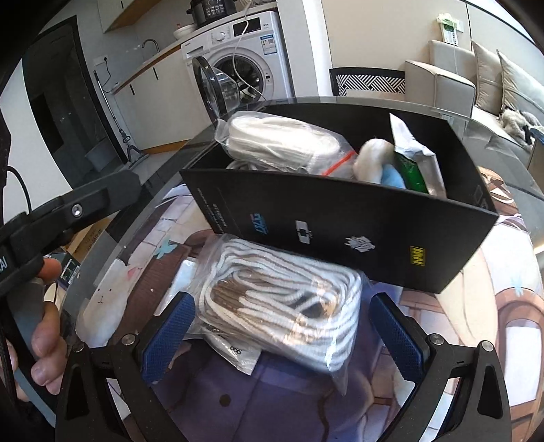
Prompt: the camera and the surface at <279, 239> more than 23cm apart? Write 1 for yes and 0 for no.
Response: 0

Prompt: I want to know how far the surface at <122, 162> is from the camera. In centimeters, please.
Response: approximately 182.6cm

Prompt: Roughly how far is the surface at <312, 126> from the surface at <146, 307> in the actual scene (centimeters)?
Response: approximately 19.5cm

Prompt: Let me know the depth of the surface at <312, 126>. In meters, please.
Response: approximately 0.138m

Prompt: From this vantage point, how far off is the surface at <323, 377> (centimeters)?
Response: approximately 8.8cm

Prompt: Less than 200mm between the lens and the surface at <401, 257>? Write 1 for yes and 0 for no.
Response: 1

